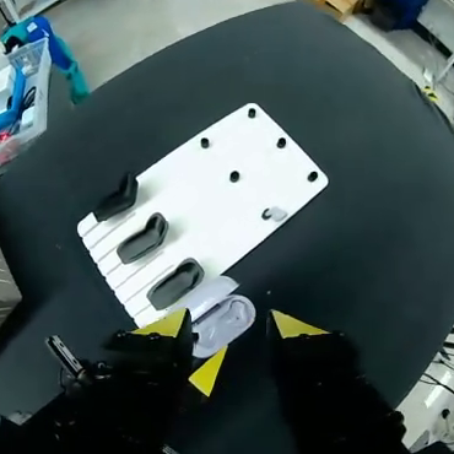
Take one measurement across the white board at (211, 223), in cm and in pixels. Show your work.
Physical span ≈ 16.0 cm
Endpoints: (162, 158), (238, 259)
Span in the image = √((238 − 162)² + (259 − 158)²) = 126 px
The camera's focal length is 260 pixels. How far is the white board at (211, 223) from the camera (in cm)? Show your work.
Depth = focal length × physical span / span in the image = 260 × 16.0 / 126 = 33.0 cm
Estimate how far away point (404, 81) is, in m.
0.406
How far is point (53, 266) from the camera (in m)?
0.289
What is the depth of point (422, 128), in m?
0.376
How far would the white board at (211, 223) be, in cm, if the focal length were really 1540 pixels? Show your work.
Depth = focal length × physical span / span in the image = 1540 × 16.0 / 126 = 195.6 cm
